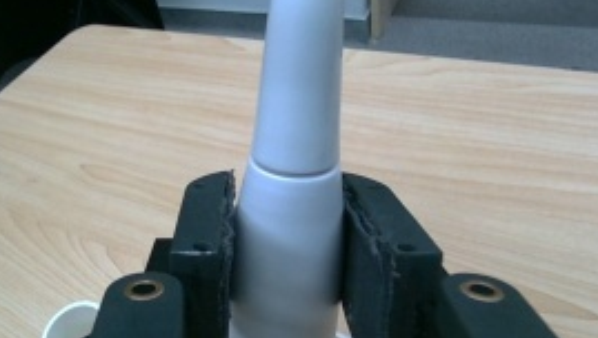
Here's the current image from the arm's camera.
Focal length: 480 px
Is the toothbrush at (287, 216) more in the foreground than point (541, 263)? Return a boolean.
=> true
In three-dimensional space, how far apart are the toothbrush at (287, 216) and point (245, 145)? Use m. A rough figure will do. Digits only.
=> 0.26
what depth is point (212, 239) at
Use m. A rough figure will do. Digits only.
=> 0.08
